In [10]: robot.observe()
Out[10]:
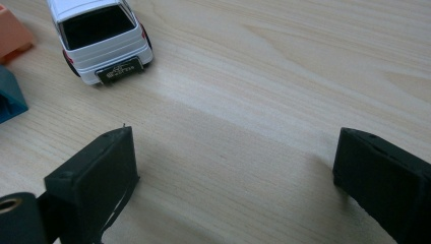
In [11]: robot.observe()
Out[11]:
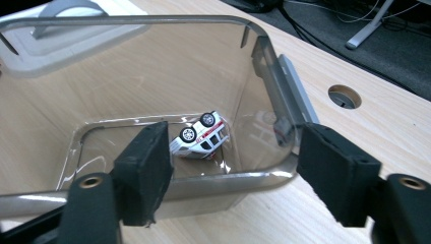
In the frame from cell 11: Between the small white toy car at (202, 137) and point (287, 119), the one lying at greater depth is the small white toy car at (202, 137).
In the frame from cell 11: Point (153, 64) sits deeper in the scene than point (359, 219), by 6.5 inches.
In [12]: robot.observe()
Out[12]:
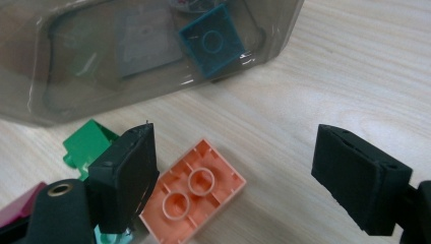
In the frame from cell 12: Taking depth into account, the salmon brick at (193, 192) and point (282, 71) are 3.9 inches apart.
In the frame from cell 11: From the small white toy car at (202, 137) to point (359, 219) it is 6.7 inches.
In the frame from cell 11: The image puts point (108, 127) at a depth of 10.9 inches.
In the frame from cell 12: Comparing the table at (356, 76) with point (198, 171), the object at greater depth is the table at (356, 76).
